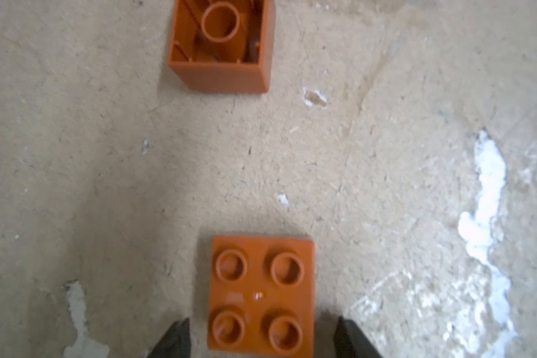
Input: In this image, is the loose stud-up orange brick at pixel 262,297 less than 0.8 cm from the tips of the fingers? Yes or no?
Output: no
